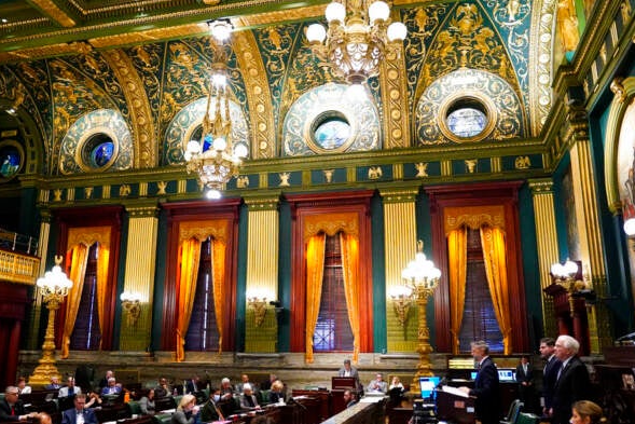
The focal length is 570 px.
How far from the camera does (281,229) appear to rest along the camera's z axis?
1491 cm

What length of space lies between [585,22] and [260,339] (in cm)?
981

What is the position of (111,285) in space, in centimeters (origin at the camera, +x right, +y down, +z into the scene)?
(-573, 204, 1562)

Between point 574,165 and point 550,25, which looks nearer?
point 574,165

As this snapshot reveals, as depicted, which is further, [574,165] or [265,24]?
[265,24]

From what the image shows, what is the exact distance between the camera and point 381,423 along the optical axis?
8306 mm

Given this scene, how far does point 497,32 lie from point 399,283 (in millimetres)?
6382

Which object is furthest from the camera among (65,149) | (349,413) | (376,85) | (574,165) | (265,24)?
(65,149)

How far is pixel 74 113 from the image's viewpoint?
55.8 feet

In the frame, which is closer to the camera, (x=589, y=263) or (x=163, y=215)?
(x=589, y=263)

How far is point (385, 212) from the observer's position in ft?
46.7

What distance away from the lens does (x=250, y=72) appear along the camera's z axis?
1497cm

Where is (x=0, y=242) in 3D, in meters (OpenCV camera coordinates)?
(-8.86, 0.84, 15.66)

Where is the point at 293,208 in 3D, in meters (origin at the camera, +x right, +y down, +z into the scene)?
(-0.63, -0.08, 14.91)

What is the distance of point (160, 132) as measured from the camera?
16.3m

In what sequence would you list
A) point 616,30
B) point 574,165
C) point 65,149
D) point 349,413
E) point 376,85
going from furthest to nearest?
point 65,149 > point 376,85 > point 574,165 > point 616,30 > point 349,413

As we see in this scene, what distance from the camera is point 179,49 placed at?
14.8 metres

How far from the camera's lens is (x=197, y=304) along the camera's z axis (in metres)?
15.1

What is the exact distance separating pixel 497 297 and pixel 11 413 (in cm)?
1010

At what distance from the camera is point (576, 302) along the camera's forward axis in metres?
10.0

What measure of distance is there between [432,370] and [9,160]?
14658mm

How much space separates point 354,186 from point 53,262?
29.9 ft

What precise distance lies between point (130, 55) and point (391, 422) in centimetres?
1137
